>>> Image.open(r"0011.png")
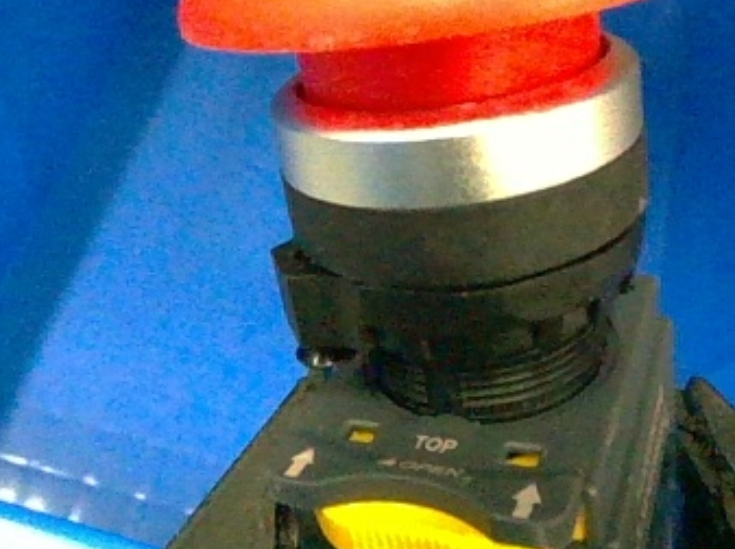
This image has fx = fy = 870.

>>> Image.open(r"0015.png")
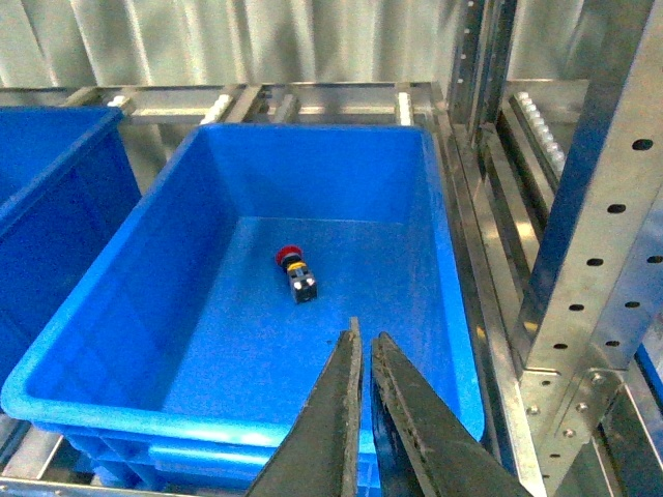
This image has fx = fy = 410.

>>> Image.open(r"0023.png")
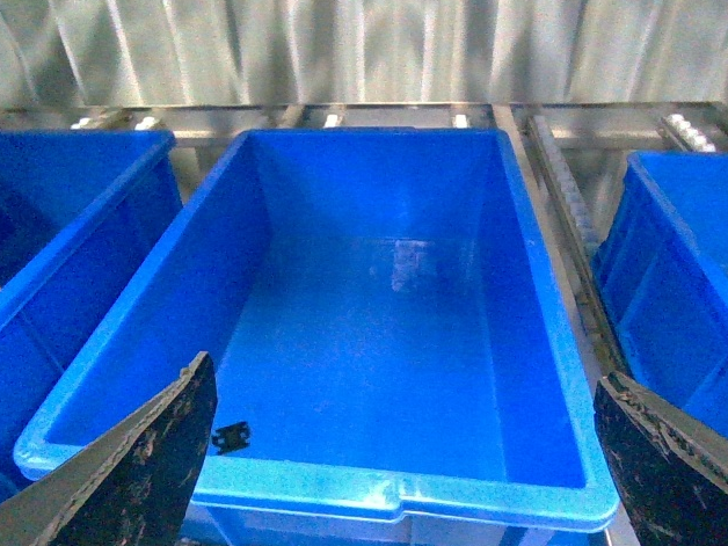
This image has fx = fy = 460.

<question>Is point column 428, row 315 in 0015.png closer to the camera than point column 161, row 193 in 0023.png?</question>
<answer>yep</answer>
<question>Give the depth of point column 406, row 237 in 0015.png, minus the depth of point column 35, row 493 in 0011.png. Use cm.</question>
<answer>30.4</answer>
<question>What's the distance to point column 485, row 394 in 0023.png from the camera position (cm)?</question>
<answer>49.1</answer>
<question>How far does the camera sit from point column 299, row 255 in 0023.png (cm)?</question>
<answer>70.5</answer>
